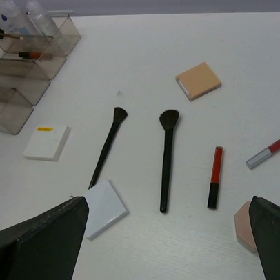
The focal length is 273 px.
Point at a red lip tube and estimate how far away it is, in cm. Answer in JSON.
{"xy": [215, 176], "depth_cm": 41.4}
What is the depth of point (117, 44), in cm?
64.1
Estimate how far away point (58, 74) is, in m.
0.643
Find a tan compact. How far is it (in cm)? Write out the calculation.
Location: (198, 81)
Edges: (181, 89), (214, 73)
Size in the image = √((214 − 181)² + (89 − 73)²) = 37 px
Real size ≈ 6.9 cm
Distance = focal length × real size / size in the image = 273 × 6.9 / 37 = 50.9 cm
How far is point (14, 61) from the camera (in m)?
0.620
